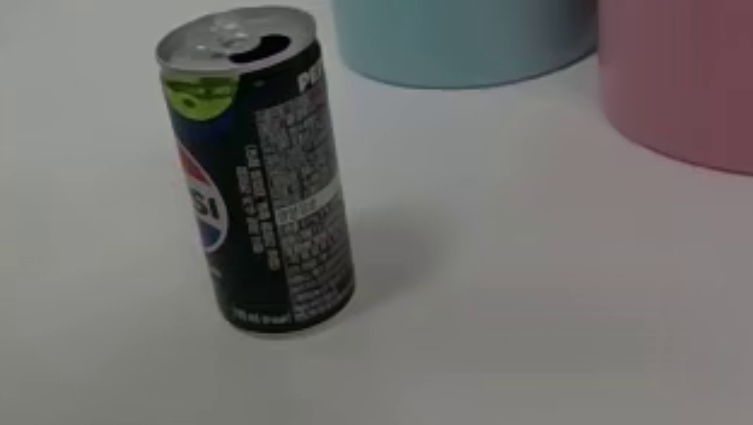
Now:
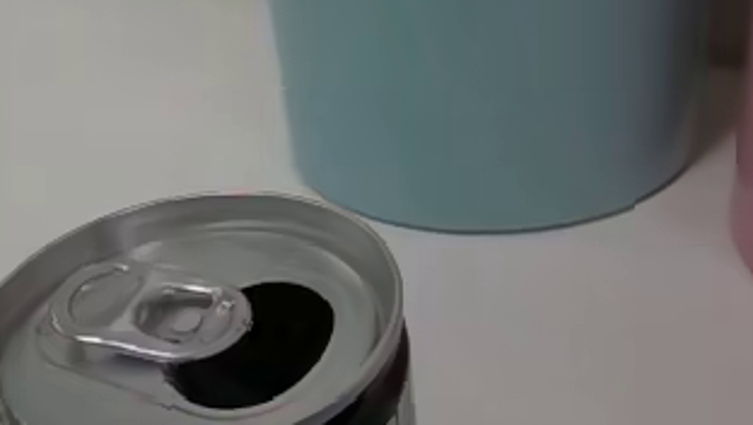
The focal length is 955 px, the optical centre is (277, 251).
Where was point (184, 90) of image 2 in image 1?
hidden
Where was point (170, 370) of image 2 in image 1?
[229, 56]
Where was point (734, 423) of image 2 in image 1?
[552, 173]
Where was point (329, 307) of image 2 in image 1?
[288, 37]
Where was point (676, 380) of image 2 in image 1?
[530, 156]
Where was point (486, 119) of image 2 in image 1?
[442, 13]
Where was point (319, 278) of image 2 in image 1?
[287, 30]
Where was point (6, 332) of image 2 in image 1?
[170, 46]
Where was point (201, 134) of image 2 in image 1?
hidden
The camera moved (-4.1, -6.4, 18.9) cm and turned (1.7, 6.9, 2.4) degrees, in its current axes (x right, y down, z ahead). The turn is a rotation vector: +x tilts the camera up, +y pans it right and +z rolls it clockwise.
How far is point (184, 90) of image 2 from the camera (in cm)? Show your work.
Match in image 1: hidden, so can't triangulate
Depth ~ 42.7 cm
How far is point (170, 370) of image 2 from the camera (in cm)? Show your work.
Match in image 1: (229, 56)
Lens distortion: small
Corrected for the turn = (229, 56) rotated by (-1.7, -6.9, -2.4) degrees = (105, 87)
Parallax in y = 87 - 370 = -283 px
Pixels from centre = 87 - 251 = -164 px
Depth = (focal length * move down - pixels from centre * move ahead) / parallax = (955 * (-6.4) - (-164) * 18.9) / (-283) = (-6112 - (-3099.6)) / (-283) = -3012.4 / (-283) = 10.6 cm
